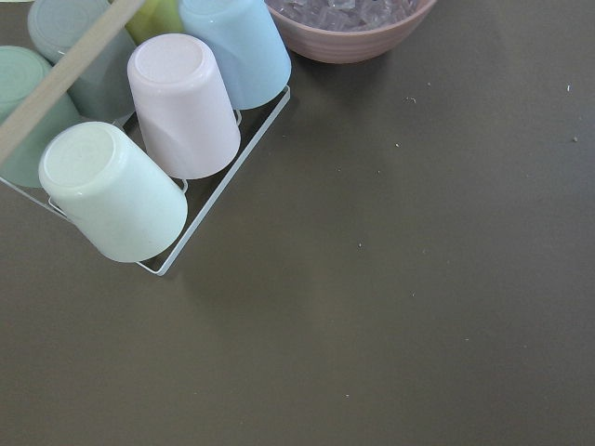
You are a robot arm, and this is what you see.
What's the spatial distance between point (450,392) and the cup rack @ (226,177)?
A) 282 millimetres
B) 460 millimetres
A)
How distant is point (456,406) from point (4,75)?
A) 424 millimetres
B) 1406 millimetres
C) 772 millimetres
A)
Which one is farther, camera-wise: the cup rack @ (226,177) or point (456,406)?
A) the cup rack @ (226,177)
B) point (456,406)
A)
